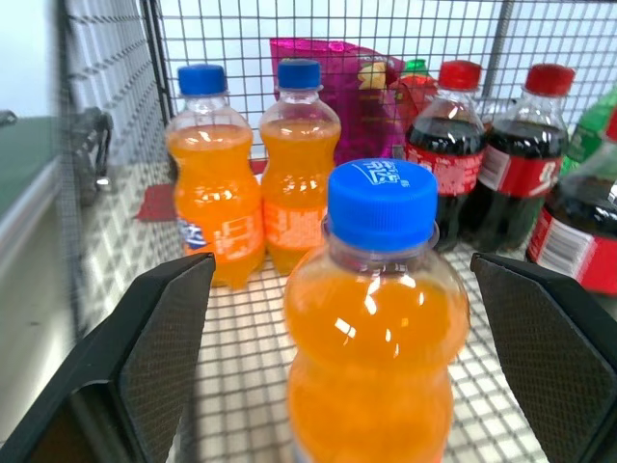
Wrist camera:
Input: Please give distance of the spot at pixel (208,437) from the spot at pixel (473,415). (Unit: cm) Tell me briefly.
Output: Just about 15 cm.
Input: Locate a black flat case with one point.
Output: No black flat case in view, so I can't say.
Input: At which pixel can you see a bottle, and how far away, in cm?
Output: (377,327), 10 cm
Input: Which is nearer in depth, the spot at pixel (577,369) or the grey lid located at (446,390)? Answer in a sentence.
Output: I can't find the grey lid in this picture.
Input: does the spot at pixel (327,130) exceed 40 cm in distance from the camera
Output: no
